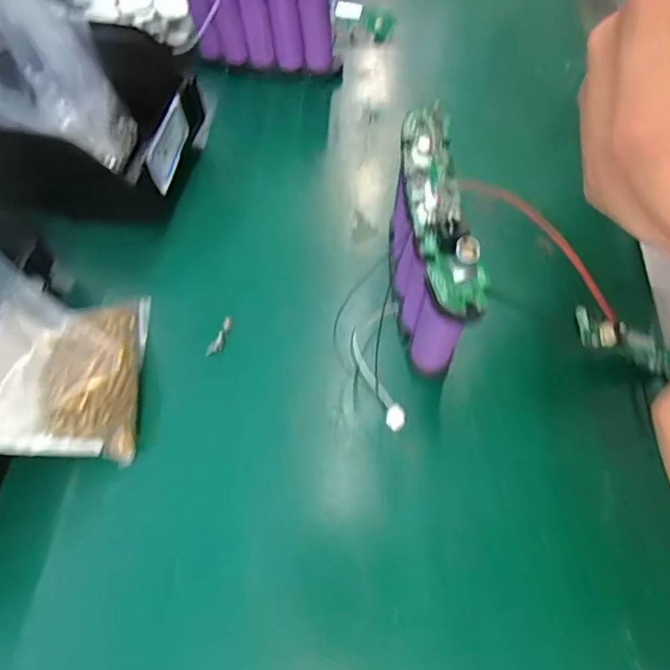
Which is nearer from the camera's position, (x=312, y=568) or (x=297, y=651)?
(x=297, y=651)

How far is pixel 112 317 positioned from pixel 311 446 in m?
0.31

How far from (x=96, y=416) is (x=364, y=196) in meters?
0.33

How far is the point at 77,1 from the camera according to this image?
0.42 m

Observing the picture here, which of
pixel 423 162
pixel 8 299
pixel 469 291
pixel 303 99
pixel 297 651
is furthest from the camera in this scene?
pixel 297 651

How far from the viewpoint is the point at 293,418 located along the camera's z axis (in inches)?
22.08

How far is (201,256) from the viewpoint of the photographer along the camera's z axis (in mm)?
485

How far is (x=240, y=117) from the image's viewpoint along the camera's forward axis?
0.41m

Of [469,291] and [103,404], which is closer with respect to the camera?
[469,291]

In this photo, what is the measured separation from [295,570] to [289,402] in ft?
0.56

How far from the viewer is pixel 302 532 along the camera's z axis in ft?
1.74

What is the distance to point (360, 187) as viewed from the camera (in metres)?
0.49

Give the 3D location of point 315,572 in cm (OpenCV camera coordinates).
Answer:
(-1.9, 24.0, 50.9)

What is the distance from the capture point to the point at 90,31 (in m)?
0.32

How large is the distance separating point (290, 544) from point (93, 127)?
1.365 ft

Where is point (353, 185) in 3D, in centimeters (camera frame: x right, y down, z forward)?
(1.8, -14.2, 48.7)

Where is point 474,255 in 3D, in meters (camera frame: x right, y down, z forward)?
(0.054, -0.031, 0.197)

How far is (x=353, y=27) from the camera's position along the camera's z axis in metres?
0.42

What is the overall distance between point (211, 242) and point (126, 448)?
0.27 meters

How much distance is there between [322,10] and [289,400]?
1.189 feet

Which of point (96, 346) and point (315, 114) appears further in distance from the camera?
point (315, 114)

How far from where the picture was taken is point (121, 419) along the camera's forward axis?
0.26 m

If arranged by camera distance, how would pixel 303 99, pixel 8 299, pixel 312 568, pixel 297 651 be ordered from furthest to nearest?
pixel 312 568 > pixel 297 651 > pixel 303 99 > pixel 8 299
